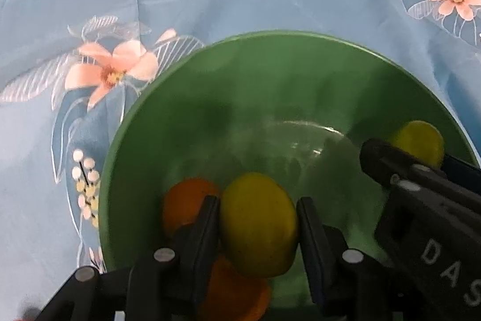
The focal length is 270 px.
closest to lens, the yellow-green fruit located at <259, 219> or the green bowl - the yellow-green fruit
the yellow-green fruit located at <259, 219> width (real) - 0.029 m
depth at the blue floral cloth - 0.224 m
